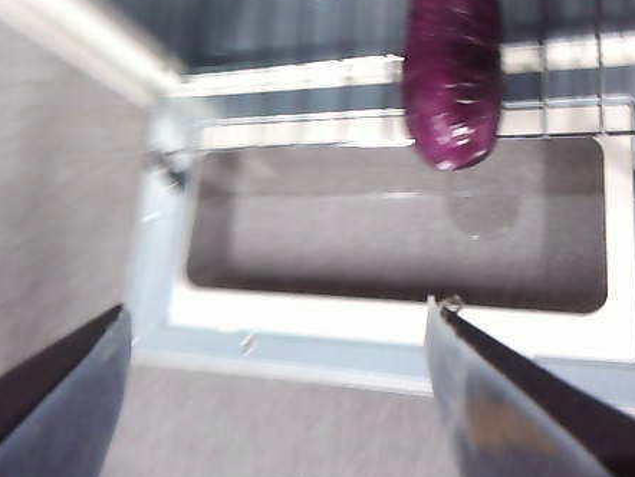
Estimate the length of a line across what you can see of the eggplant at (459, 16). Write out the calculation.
Real size: about 3.7 cm
Edge pixels: (409, 16), (501, 16)
Size in pixels = 501 - 409 = 92 px
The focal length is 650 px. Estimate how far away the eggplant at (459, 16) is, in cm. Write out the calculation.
Depth = focal length * real size / size in pixels = 650 * 3.7 / 92 = 26.1 cm
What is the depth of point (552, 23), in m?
0.320
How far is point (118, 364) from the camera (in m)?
0.120
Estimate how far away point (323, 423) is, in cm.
36.1
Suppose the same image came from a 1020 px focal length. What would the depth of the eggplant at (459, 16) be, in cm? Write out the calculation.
Depth = focal length * real size / size in pixels = 1020 * 3.7 / 92 = 41.0 cm
